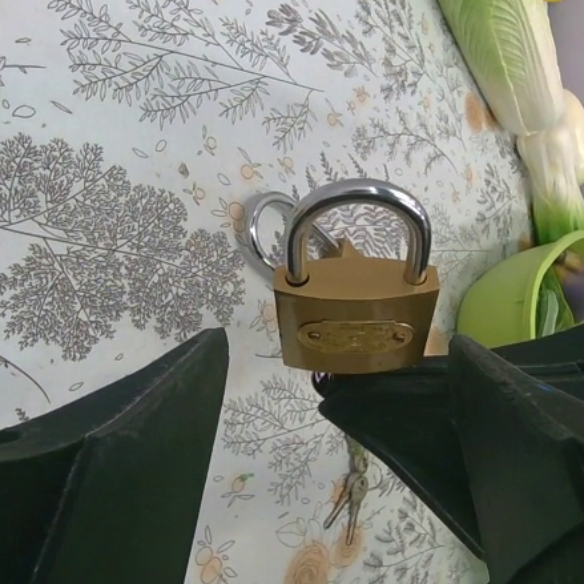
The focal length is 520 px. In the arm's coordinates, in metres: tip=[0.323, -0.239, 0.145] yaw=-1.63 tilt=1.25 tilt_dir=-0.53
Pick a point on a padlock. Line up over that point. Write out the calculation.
Padlock: pixel (355, 311)
Spot straight below the gripper: (336, 345)
Gap right in the image: about -0.011 m (measured parallel to the ground, though from here the point appears right of the landing spot)
Gap up in the image: about 0.008 m
Image right, in the arm's axes = (cos(yaw), sin(yaw)) = (cos(-1.63), sin(-1.63)) = (-0.059, -0.998)
Image up, in the arm's axes = (-sin(yaw), cos(yaw)) = (0.998, -0.059)
Move = gap right * image right + gap up * image up = -0.011 * (-0.059, -0.998) + 0.008 * (0.998, -0.059) = (0.009, 0.011) m
Goal = tip + move = (0.323, -0.239) + (0.009, 0.011) = (0.332, -0.228) m
Length of the move = sqrt(0.009^2 + 0.011^2) = 0.014 m
Lined up already (within 0.02 m)? 0.014 < 0.02, so yes
